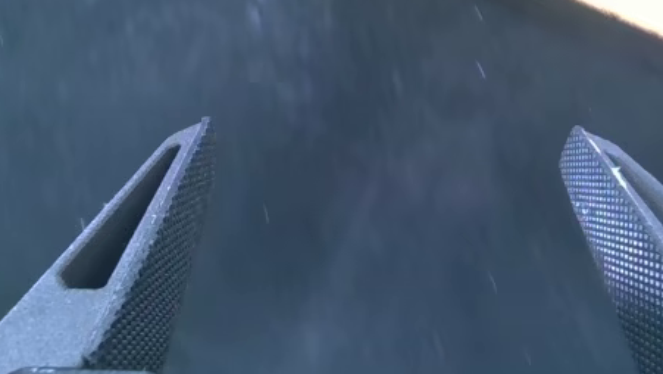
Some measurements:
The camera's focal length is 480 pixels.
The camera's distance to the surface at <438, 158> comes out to 12 inches.
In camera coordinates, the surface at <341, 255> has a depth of 12 inches.
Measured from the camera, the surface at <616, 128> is 11 inches away.
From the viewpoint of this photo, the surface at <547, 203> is 11 inches away.
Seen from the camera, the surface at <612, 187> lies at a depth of 4 inches.
